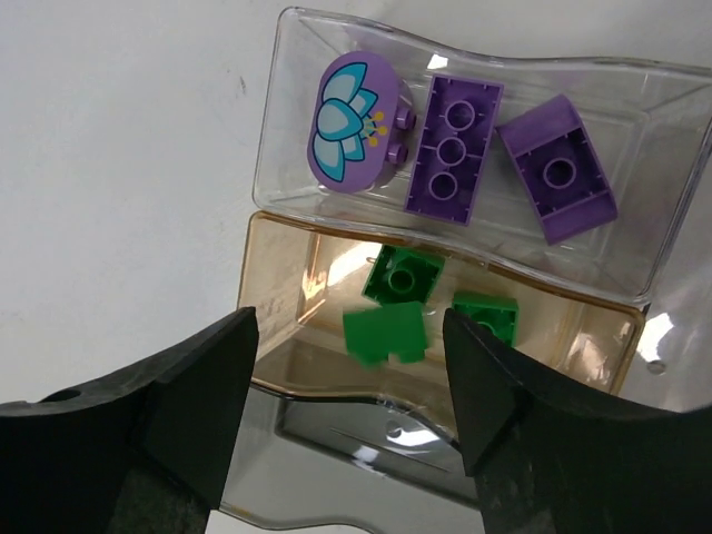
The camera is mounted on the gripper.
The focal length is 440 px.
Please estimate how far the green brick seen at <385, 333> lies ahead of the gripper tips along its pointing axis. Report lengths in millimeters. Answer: 32 mm
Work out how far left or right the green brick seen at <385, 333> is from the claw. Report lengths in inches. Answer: 0.6 in right
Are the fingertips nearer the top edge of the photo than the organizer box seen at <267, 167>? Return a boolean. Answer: false
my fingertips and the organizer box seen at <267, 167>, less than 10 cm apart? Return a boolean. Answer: false
